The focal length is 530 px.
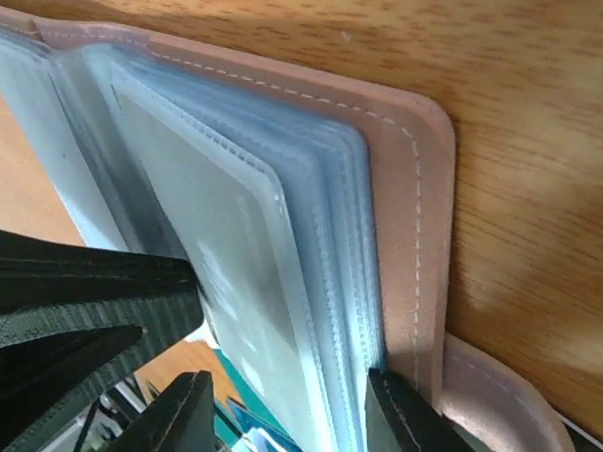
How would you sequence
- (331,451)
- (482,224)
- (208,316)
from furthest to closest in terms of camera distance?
(208,316), (331,451), (482,224)

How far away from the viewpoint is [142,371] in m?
0.35

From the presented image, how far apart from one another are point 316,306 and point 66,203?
0.12m

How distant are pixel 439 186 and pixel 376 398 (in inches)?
1.51

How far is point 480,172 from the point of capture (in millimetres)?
62

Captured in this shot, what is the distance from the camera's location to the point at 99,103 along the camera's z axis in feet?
0.36

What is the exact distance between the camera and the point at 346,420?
102mm

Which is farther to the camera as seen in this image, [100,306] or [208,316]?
[208,316]

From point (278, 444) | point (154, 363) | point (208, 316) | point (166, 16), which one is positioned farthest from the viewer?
point (154, 363)

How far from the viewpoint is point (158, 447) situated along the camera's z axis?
66mm

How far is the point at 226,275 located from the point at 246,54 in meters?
0.04

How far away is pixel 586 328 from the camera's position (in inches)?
2.55

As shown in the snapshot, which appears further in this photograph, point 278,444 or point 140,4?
point 278,444

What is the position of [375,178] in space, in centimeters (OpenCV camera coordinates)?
(1.0, -0.6, 6.9)

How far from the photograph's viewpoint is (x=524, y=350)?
0.07 metres

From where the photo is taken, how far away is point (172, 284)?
124mm

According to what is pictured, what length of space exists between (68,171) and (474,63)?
12.0 centimetres

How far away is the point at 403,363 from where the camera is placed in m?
0.09

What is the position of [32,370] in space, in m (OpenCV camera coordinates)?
(-0.069, 0.037, 0.132)

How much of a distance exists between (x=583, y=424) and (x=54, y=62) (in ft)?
0.38

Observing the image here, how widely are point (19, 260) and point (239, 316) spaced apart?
5.1 centimetres

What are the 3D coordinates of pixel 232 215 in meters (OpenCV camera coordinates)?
(-0.011, -0.002, 0.084)

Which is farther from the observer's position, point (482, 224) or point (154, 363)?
point (154, 363)
